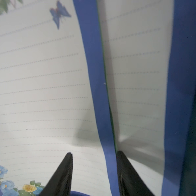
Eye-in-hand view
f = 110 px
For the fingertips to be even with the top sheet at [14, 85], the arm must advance 19 mm.
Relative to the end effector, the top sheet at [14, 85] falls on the left.
